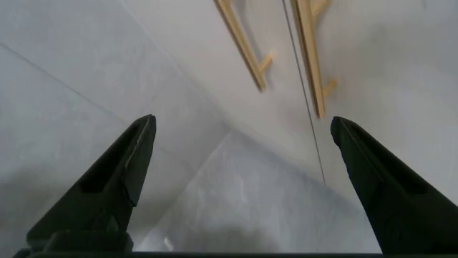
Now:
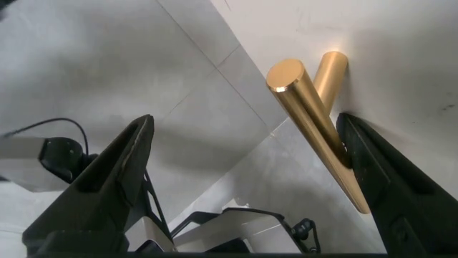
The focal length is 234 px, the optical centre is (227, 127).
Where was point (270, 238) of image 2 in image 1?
out of view
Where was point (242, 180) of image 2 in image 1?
[176, 228]
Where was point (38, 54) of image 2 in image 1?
out of view
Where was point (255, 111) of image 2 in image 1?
[176, 160]
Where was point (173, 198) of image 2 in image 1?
out of view
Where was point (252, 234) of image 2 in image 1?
out of view
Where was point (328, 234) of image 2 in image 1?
out of view
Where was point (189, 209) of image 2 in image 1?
out of view
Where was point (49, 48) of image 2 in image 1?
out of view
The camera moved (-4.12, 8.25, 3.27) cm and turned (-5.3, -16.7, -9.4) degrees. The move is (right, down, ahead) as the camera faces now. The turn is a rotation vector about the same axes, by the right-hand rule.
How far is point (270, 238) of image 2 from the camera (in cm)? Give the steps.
Same point in image 1: out of view, so can't triangulate
Depth by eye ≈ 61.3 cm
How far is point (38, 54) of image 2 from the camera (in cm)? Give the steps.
Same point in image 1: out of view, so can't triangulate
Depth by eye ≈ 49.6 cm
